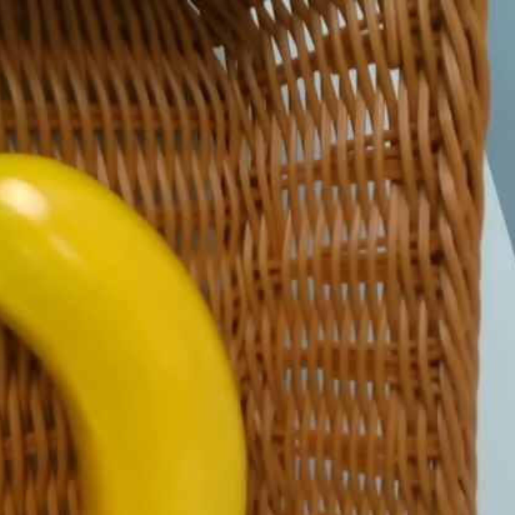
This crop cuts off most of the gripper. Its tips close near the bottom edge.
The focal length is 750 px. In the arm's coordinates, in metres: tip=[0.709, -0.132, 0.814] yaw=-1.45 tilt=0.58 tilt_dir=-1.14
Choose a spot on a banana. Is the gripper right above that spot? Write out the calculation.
Banana: at (130, 376)
Going straight down, the gripper lands at: (147, 429)
Offset right in the image ≈ -0.002 m
Offset up in the image ≈ 0.010 m
Image right, in the arm's axes = (cos(yaw), sin(yaw)) = (cos(-1.45), sin(-1.45)) = (0.121, -0.993)
Image up, in the arm's axes = (-sin(yaw), cos(yaw)) = (0.993, 0.121)
Move = offset right × image right + offset up × image up = -0.002 × (0.121, -0.993) + 0.010 × (0.993, 0.121) = (0.010, 0.003) m
Target = tip + move = (0.709, -0.132) + (0.010, 0.003) = (0.719, -0.129) m
Distance to move = √(0.010² + 0.003²) = 0.010 m
Lined up (within 0.02 m)? 0.010 < 0.02, so yes
